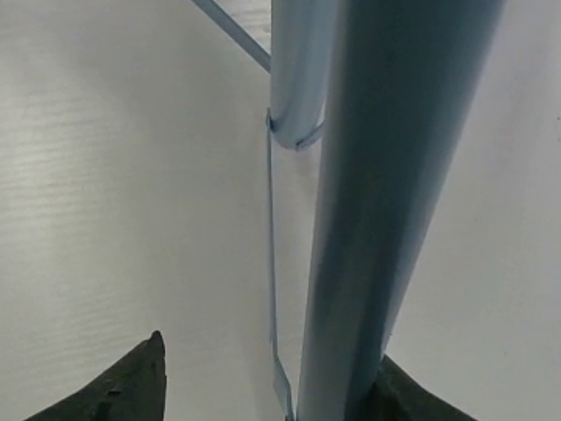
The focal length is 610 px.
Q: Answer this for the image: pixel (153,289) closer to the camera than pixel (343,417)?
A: no
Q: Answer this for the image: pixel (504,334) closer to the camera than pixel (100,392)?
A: no
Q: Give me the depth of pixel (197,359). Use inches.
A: 10.6 inches
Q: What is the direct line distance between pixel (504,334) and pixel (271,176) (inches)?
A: 5.0 inches
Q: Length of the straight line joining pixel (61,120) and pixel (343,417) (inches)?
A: 8.6 inches
